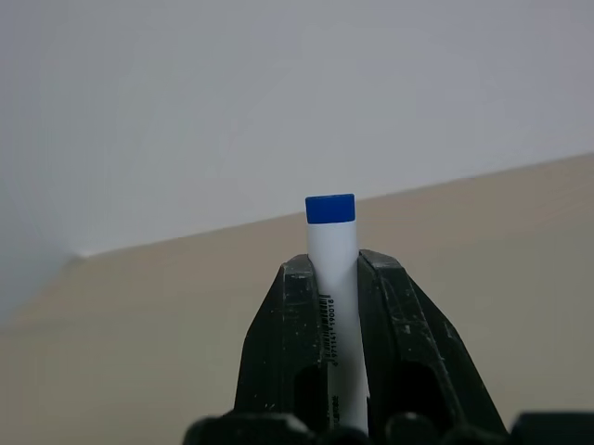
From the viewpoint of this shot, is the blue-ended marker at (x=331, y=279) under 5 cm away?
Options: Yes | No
No

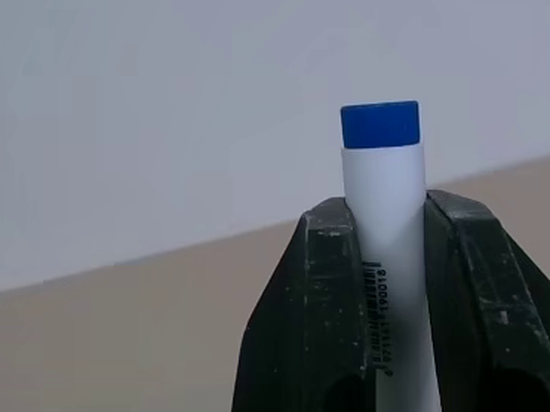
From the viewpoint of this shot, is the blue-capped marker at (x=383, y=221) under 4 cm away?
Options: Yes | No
No

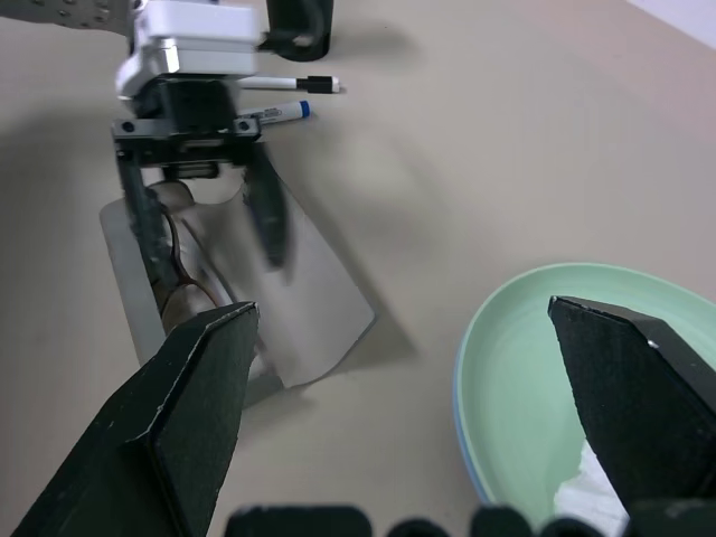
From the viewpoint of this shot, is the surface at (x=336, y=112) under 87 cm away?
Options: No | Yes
Yes

